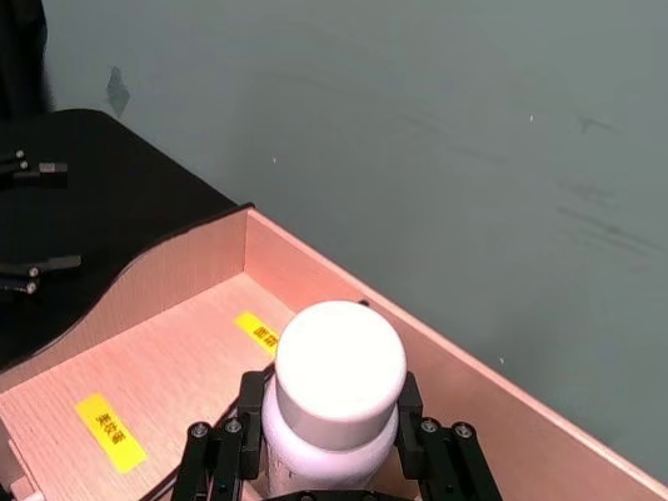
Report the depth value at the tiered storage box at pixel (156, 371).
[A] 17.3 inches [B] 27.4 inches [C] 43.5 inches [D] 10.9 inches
D
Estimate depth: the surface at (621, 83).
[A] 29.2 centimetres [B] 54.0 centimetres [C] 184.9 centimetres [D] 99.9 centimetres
A
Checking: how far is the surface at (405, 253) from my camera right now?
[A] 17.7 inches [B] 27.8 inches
A
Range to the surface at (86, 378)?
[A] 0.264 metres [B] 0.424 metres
A
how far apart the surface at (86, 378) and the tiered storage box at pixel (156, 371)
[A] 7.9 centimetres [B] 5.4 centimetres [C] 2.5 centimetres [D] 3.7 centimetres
D
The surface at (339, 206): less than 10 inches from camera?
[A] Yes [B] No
B
